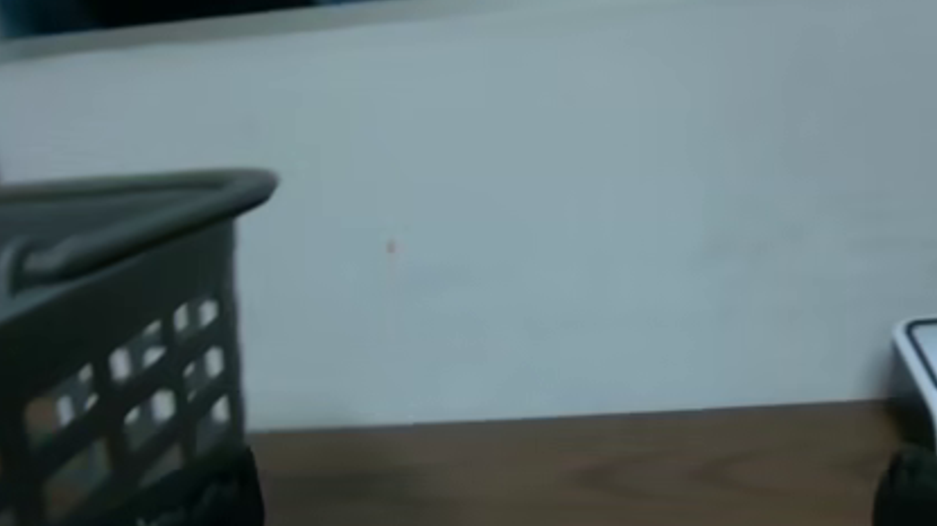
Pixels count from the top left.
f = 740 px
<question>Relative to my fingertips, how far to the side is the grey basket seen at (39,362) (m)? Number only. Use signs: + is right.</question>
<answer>-0.141</answer>
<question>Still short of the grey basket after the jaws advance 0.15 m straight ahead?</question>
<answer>no</answer>
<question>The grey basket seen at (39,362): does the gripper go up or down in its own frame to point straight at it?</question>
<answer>down</answer>
